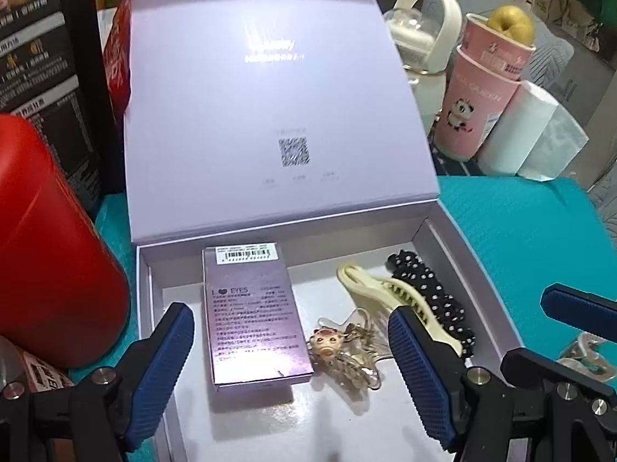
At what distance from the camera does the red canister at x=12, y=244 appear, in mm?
109 millimeters
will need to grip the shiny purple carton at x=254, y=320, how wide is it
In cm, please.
5.0 centimeters
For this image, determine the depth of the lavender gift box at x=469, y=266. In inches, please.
8.5 inches
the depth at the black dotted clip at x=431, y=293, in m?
0.222 meters
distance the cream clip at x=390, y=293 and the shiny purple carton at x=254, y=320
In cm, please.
9.8 centimeters
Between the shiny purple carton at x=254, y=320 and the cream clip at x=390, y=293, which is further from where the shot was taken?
The cream clip
